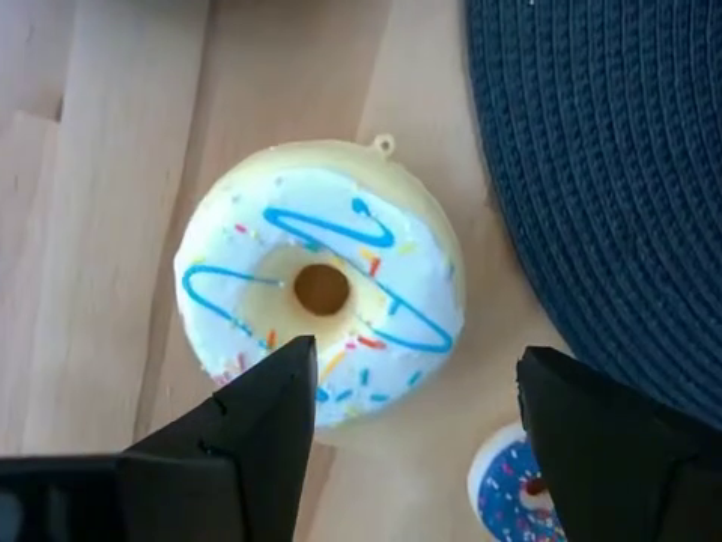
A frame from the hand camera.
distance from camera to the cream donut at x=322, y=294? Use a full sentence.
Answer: Relative to the camera, the cream donut at x=322, y=294 sits at a depth of 149 mm.
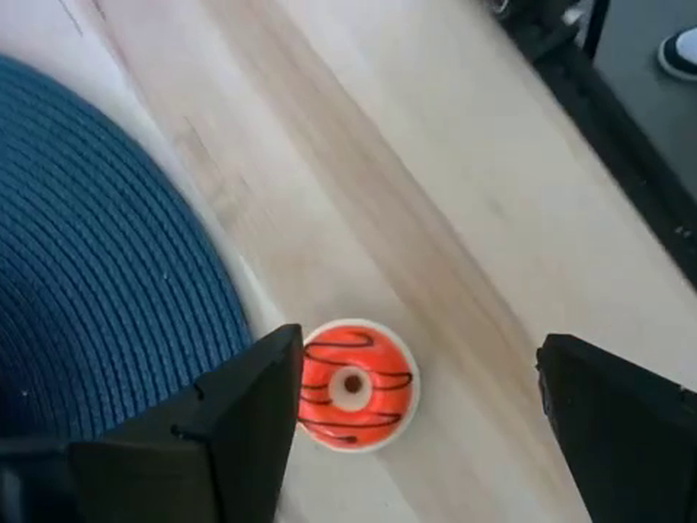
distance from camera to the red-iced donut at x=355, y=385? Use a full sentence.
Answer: Relative to the camera, the red-iced donut at x=355, y=385 sits at a depth of 173 mm.
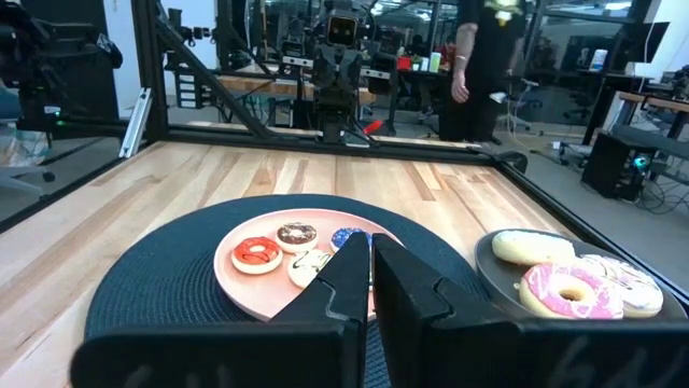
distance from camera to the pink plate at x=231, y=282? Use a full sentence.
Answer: Relative to the camera, the pink plate at x=231, y=282 sits at a depth of 323 mm.
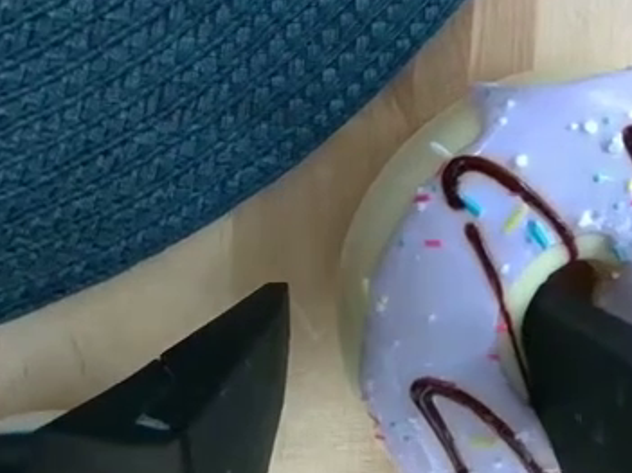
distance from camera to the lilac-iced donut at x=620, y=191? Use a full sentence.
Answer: Relative to the camera, the lilac-iced donut at x=620, y=191 sits at a depth of 86 mm.
